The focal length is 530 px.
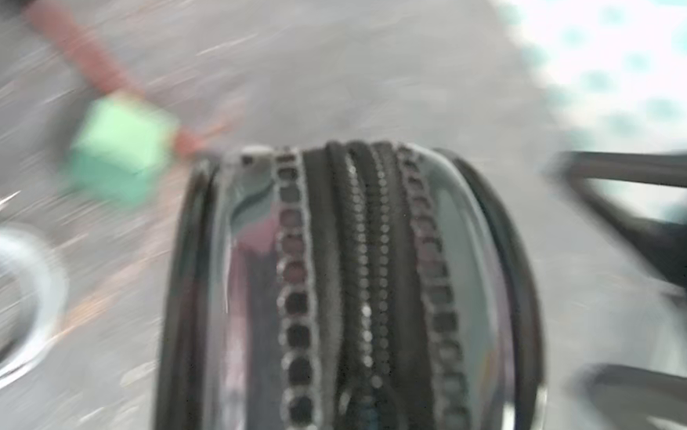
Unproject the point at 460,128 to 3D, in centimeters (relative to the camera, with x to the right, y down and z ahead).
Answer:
(11.4, -8.3, 52.5)

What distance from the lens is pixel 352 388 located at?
6.7 cm

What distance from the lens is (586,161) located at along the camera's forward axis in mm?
224

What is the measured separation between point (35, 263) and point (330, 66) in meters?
0.26

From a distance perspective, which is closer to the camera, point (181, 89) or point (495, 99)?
point (181, 89)

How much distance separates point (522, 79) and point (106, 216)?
521 millimetres

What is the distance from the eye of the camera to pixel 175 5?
34.3cm

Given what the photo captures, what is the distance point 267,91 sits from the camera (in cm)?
37.8

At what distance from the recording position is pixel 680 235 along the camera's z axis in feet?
0.78

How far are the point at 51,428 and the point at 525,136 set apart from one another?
0.52 m

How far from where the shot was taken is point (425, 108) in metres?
0.50

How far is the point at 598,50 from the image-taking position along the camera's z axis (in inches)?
25.68

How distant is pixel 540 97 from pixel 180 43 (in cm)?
47.3

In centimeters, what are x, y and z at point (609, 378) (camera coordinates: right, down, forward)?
(7.9, 4.4, 17.4)

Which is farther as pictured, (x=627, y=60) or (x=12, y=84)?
(x=627, y=60)

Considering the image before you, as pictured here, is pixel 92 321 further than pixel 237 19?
No

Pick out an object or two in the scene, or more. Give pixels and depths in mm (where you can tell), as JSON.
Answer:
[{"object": "clear round zip pouch", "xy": [356, 327]}, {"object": "teal-green plug adapter", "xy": [121, 151], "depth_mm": 269}]

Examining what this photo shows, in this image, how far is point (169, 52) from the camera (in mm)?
331
